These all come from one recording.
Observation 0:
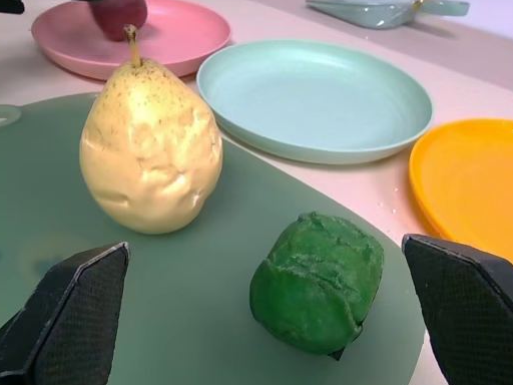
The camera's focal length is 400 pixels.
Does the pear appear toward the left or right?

left

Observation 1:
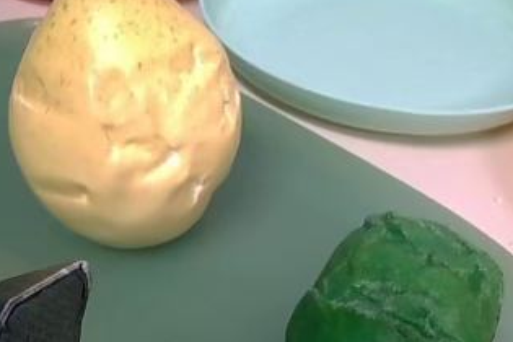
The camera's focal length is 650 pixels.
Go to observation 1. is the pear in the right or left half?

left

